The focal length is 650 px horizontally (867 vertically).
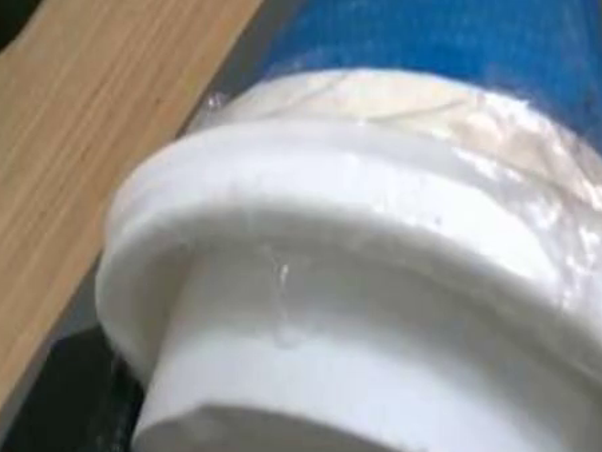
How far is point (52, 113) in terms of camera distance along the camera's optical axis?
27.6cm

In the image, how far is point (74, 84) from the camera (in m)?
0.279

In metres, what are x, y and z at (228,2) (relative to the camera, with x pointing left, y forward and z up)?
(0.029, 0.263, 0.067)

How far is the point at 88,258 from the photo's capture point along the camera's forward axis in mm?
227

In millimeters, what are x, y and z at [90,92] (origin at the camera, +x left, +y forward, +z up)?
(87, 271, 41)

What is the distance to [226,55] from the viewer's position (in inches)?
9.77

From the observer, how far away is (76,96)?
274mm

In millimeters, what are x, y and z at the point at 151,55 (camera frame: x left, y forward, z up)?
(61, 266, 52)

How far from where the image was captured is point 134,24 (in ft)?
0.924

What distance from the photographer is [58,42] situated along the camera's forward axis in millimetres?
300

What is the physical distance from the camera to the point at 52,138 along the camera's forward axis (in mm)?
267

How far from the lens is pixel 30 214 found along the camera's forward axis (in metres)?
0.250
